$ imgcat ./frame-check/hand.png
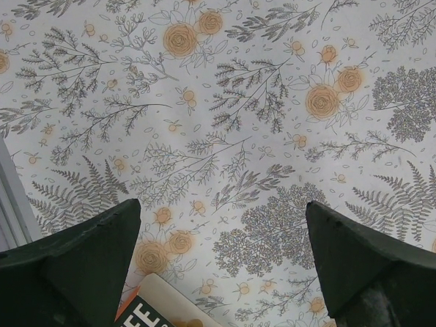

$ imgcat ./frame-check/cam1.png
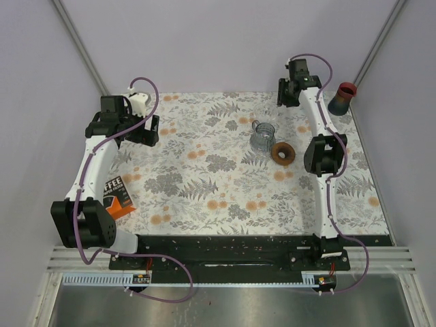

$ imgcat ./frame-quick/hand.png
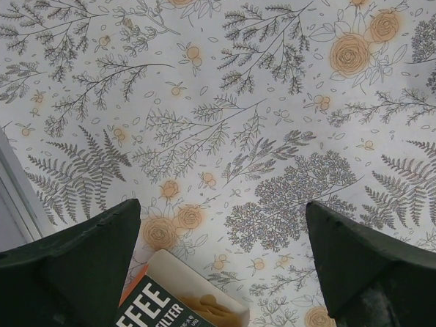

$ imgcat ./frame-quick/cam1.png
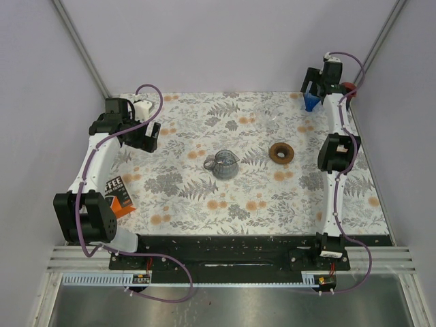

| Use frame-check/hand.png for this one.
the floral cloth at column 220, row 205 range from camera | 14 inches |
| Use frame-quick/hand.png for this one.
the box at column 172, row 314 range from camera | 11 inches |
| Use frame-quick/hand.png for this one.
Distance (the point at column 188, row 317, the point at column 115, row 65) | 11 inches |
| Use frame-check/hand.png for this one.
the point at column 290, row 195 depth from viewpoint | 13 inches |
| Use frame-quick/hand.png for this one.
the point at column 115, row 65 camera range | 12 inches |
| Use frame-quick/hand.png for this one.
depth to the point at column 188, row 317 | 11 inches |
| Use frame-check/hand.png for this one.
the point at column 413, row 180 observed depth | 13 inches |
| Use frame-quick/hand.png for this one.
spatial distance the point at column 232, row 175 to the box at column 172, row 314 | 6 inches |
